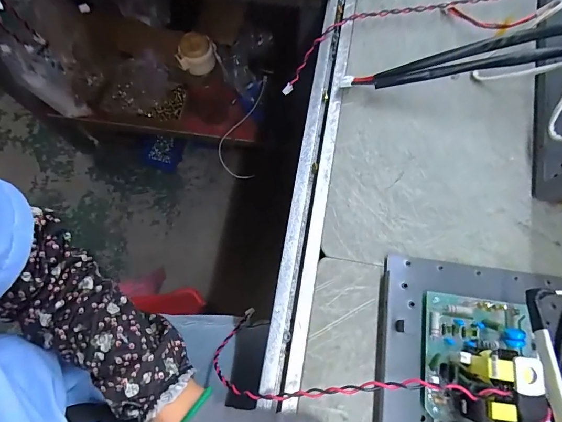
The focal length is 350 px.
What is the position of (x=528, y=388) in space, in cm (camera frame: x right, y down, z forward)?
(17.5, 12.6, 24.7)

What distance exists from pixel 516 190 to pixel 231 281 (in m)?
0.790

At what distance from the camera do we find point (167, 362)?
0.324m

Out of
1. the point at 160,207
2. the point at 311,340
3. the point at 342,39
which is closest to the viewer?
the point at 311,340

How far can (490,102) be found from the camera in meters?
0.454

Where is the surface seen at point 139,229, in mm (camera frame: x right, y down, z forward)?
(-471, 60, 1165)

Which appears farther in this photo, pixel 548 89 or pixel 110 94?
pixel 110 94

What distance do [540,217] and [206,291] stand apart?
33.33 inches

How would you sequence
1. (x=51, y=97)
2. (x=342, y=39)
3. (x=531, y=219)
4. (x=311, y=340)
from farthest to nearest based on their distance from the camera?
1. (x=51, y=97)
2. (x=342, y=39)
3. (x=531, y=219)
4. (x=311, y=340)

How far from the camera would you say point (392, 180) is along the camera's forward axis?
16.38 inches

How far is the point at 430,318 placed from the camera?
352 mm

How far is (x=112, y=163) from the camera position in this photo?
4.123 feet

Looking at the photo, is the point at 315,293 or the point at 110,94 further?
the point at 110,94

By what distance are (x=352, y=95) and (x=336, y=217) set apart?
163 mm

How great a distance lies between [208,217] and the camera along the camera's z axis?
1126mm

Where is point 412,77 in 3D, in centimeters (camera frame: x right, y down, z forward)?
(15.8, -16.0, 41.5)

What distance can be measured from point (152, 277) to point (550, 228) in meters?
0.936

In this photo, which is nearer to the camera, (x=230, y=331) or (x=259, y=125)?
(x=230, y=331)

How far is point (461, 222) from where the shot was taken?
401 millimetres

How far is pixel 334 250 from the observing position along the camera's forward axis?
1.280ft

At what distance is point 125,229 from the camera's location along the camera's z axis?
116.6cm

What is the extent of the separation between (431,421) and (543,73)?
0.427 metres

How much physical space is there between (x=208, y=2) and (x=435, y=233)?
2.288ft
